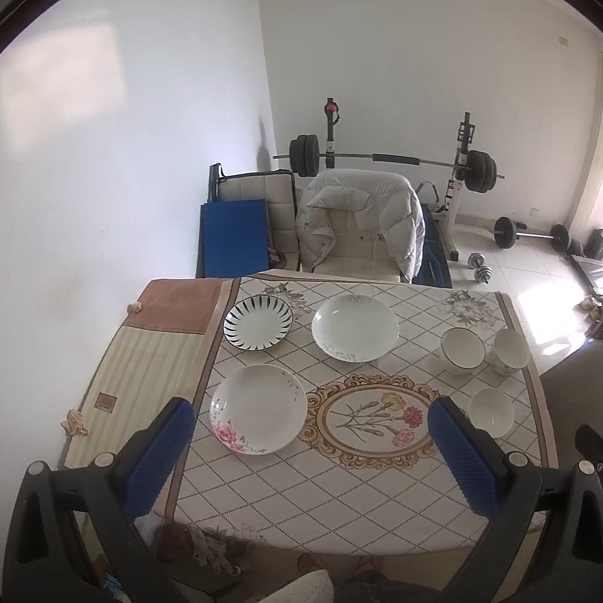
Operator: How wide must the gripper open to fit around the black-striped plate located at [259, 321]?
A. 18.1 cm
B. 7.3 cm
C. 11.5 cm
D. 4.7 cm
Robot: A
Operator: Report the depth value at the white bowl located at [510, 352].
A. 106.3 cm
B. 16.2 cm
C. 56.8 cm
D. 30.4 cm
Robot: C
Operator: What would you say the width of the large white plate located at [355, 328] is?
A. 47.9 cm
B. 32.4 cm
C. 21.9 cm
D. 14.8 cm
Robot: C
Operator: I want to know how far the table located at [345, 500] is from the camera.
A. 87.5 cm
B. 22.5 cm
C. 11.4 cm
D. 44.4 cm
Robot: D
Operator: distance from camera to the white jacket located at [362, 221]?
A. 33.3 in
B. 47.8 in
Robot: B
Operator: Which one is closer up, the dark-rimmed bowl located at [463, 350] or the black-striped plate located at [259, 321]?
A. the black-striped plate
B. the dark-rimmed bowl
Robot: B
